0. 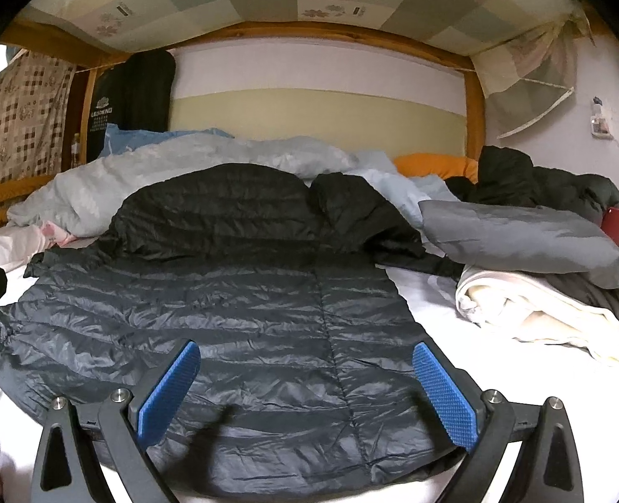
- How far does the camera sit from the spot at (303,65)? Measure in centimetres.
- 93.4 cm
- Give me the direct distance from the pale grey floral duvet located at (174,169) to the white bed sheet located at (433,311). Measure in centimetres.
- 70.1 cm
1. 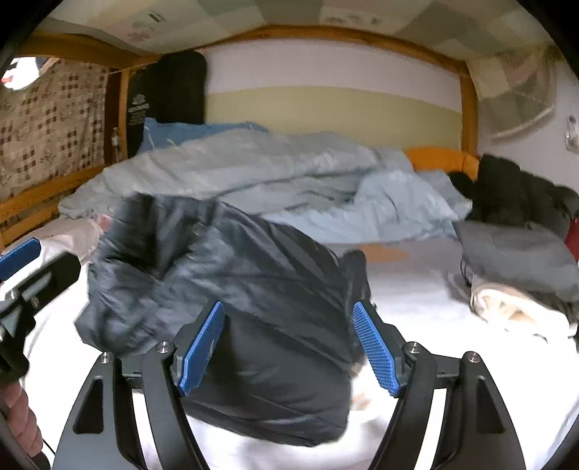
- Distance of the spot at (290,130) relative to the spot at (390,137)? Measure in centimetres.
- 51.1 cm
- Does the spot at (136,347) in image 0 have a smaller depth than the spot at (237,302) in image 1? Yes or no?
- No
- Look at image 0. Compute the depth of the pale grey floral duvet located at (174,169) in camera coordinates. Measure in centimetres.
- 62.7 cm
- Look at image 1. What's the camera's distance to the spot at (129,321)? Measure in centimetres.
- 11.6 cm
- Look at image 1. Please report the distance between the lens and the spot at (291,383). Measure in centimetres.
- 11.9 cm
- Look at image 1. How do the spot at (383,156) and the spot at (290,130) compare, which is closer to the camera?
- The spot at (383,156)
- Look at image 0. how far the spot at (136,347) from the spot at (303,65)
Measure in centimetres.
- 119.7 cm
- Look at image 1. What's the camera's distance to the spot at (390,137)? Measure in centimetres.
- 96.1 cm
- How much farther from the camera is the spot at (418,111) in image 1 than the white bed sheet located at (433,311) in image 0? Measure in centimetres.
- 60.5 cm
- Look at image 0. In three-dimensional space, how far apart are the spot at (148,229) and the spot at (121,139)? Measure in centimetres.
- 84.6 cm
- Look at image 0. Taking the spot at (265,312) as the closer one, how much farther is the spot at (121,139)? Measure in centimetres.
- 61.4 cm
